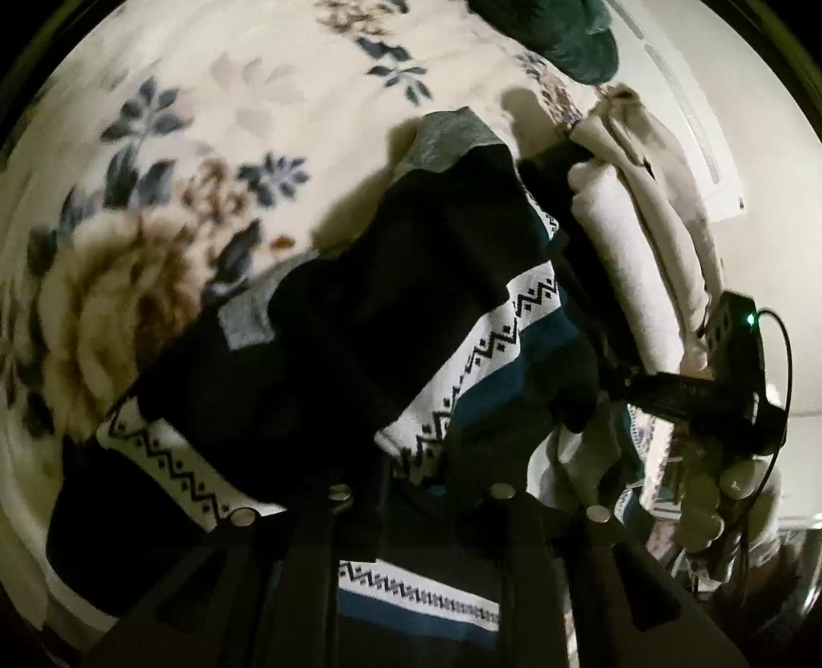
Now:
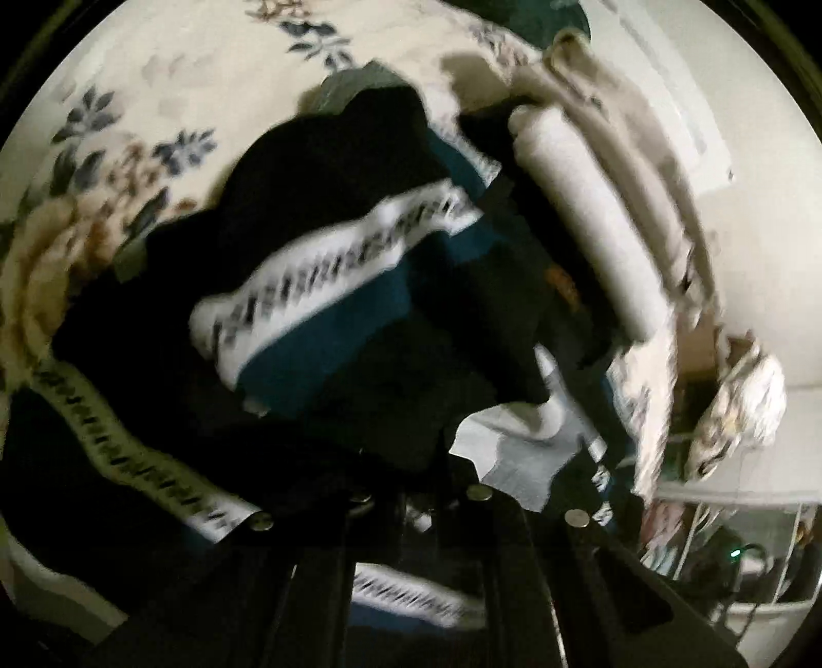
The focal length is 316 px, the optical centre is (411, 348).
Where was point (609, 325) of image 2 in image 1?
[631, 365]
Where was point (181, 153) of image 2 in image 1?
[270, 180]
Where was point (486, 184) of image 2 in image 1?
[550, 238]
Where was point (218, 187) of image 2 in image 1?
[318, 229]
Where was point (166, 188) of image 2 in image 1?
[258, 220]
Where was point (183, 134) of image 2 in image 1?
[270, 157]
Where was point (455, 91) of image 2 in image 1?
[516, 133]
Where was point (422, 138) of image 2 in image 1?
[519, 207]
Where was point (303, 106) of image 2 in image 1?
[393, 144]
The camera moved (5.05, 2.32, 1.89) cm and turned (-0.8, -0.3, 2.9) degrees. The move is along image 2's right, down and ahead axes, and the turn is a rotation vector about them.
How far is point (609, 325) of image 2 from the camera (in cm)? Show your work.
Match in image 1: (631, 365)
Lens distortion: too large to triangulate
Depth: about 26.1 cm
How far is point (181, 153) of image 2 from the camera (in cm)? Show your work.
Match in image 1: (270, 180)
Lens distortion: too large to triangulate
Depth: about 11.1 cm
